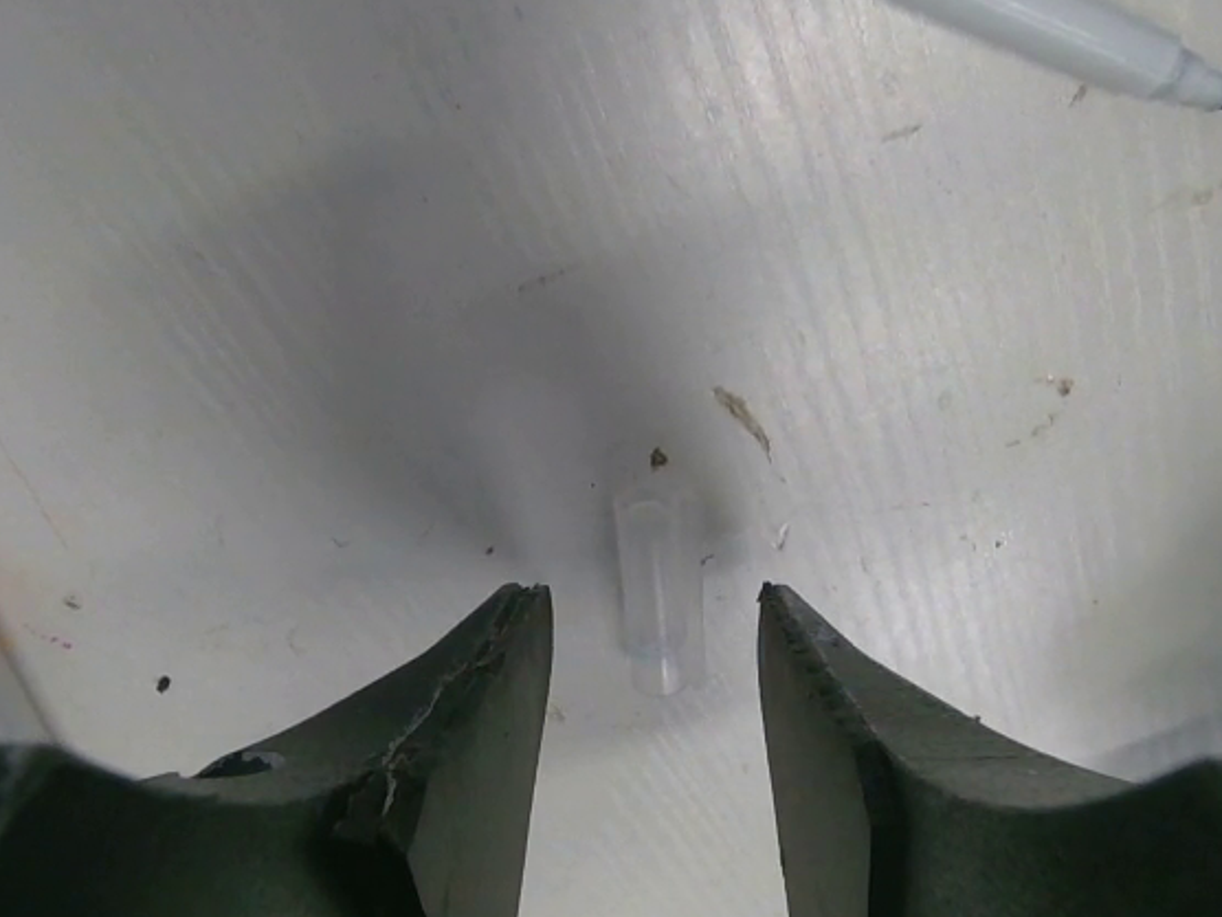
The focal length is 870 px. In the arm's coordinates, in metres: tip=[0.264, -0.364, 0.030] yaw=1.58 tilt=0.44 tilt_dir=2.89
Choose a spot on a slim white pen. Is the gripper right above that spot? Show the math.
Slim white pen: pixel (998, 3)
Going straight down, the gripper lands at: (644, 563)
Gap right in the picture ≈ 0.048 m
Gap up in the picture ≈ 0.091 m
Picture right, in the arm's axes = (cos(yaw), sin(yaw)) = (cos(1.58), sin(1.58)) = (-0.009, 1.000)
Picture up, in the arm's axes = (-sin(yaw), cos(yaw)) = (-1.000, -0.009)
Move = gap right * picture right + gap up * picture up = 0.048 * (-0.009, 1.000) + 0.091 * (-1.000, -0.009) = (-0.091, 0.047) m
Target = tip + move = (0.264, -0.364) + (-0.091, 0.047) = (0.173, -0.317) m
Length of the move = sqrt((-0.091)^2 + 0.047^2) = 0.102 m
Lined up (within 0.02 m)? 0.102 >= 0.02, so no
